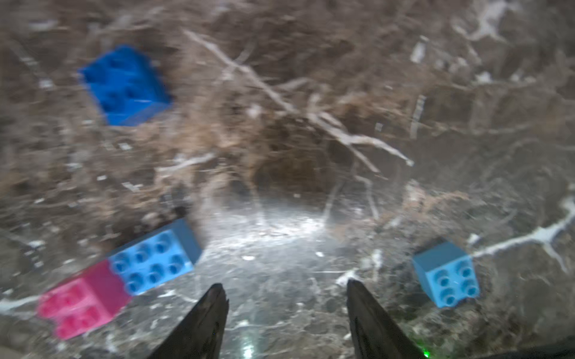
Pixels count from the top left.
Tell me the sideways offset of the small blue brick at [444, 264] relative to the end effector. Report lengths in cm. Reply in plain English.
Answer: About 11.3 cm to the right.
What lateral and vertical jog brings the TCP onto the line toward the pink brick at [88, 298]? Report lengths in cm. Reply in plain English.
Answer: It needs 12.0 cm to the left and 2.7 cm down.
Identify whether the light blue brick at [164, 253] is left or right of the gripper in the image. Reply in plain English.
Answer: It's left for the light blue brick at [164, 253].
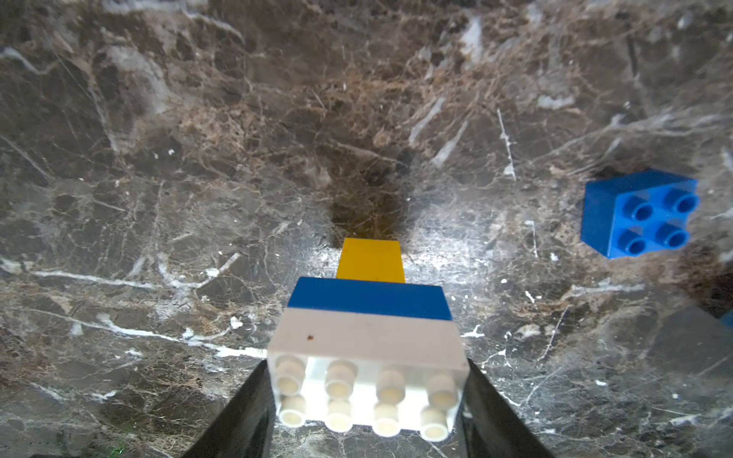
Tell me the sideways offset of the yellow brick at [370, 261] relative to the end effector. Report lengths in cm. Reply in plain English.
Answer: About 0.3 cm to the right.
What lateral and vertical jog brings the TCP onto the line toward the white lego brick at [365, 353]? Report lengths in cm. Reply in plain English.
Answer: It needs 0.0 cm to the right and 1.8 cm up.
